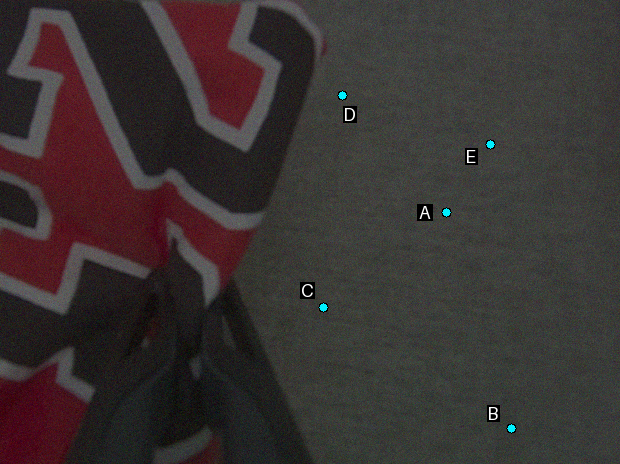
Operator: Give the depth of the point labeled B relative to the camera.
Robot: 116 mm
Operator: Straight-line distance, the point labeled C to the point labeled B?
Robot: 46 mm
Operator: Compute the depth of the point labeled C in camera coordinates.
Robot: 115 mm
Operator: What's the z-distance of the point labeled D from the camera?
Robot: 130 mm
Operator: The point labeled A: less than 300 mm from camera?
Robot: yes
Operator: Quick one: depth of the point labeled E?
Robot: 133 mm
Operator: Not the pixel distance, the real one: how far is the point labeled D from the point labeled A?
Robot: 37 mm
